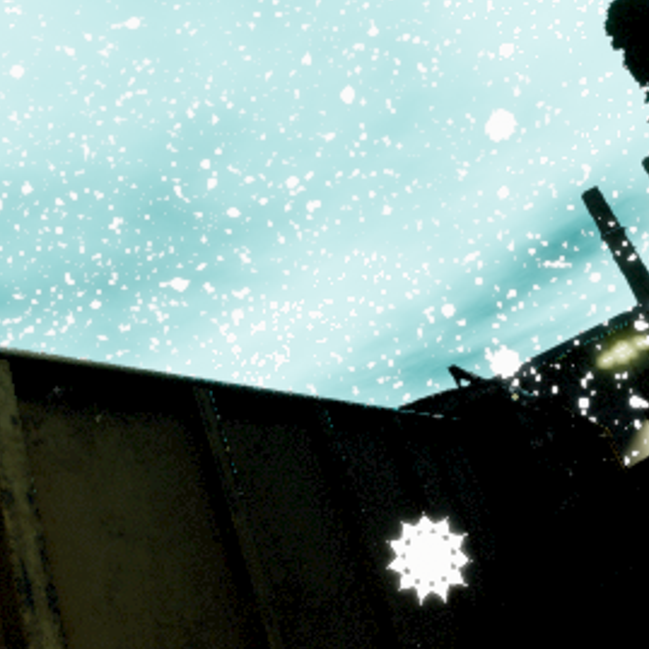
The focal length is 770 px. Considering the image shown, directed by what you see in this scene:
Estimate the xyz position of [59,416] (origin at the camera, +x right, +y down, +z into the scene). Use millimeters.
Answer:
(-961, 324, 2903)

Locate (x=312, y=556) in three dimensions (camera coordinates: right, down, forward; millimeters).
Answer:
(-48, 1141, 3946)

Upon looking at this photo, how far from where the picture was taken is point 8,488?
8.08 feet

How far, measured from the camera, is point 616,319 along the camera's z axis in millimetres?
56892

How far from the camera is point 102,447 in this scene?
302 cm

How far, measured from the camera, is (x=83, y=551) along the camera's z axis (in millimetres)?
2713

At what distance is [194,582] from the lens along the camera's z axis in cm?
311

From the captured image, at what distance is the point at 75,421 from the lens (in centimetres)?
297

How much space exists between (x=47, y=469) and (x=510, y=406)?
6.92 metres

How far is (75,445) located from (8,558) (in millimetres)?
597

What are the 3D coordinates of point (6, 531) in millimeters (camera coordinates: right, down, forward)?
(-938, 606, 2390)

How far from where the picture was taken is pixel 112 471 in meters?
3.01

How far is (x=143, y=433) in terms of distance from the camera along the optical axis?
10.7ft

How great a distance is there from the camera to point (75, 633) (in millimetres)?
2538
